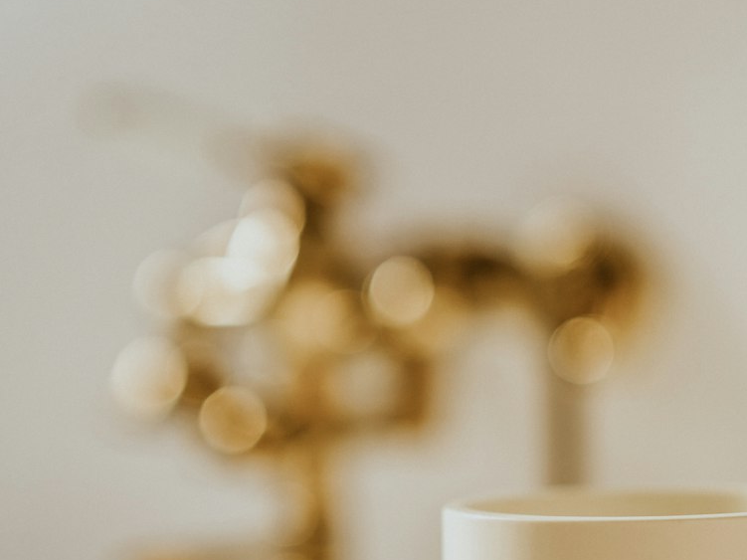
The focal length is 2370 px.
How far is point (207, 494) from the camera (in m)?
1.109
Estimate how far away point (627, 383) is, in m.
0.884
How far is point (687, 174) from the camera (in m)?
0.841
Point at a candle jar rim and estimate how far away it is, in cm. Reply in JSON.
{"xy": [653, 502], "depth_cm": 52.5}
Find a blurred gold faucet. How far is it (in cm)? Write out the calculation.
Position in the image: (350, 341)
Edge pixels: (126, 408), (641, 256)
Apparent size = √((641 - 126)² + (408 - 256)²) = 537 px
Actual size ≈ 20.9 cm
Depth = focal length · actual size / apparent size = 2370 · 20.9 / 537 = 92.2 cm
